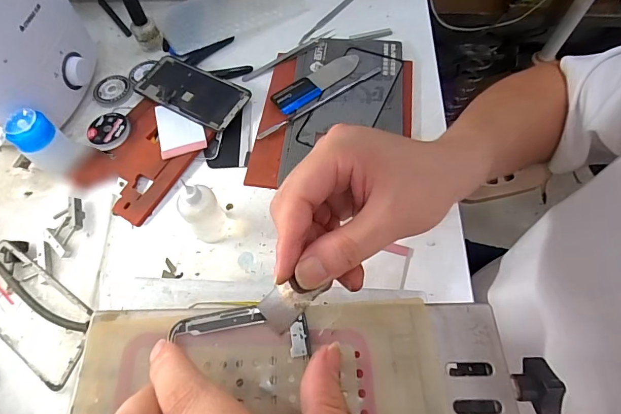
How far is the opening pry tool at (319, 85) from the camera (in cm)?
46.9
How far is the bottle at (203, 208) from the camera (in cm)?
35.6
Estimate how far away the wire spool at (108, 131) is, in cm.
45.1
